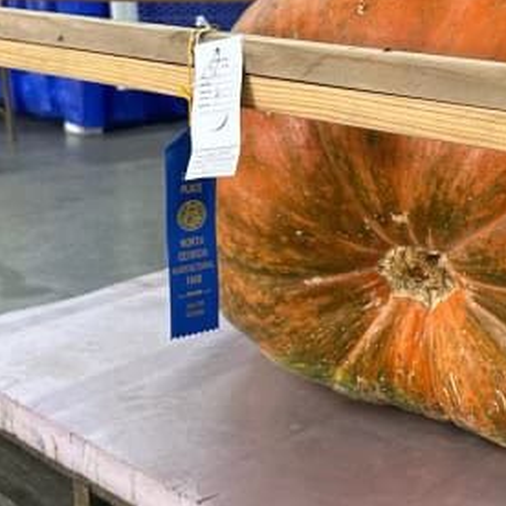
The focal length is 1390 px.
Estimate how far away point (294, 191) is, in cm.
157.0
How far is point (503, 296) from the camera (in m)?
1.473
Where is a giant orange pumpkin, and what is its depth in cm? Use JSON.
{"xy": [477, 220], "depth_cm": 146.7}
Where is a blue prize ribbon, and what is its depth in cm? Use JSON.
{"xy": [191, 242], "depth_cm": 157.6}
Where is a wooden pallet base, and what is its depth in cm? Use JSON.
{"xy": [398, 473], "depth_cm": 154.2}
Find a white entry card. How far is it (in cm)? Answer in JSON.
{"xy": [217, 109], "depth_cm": 136.4}
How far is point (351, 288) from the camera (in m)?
1.599
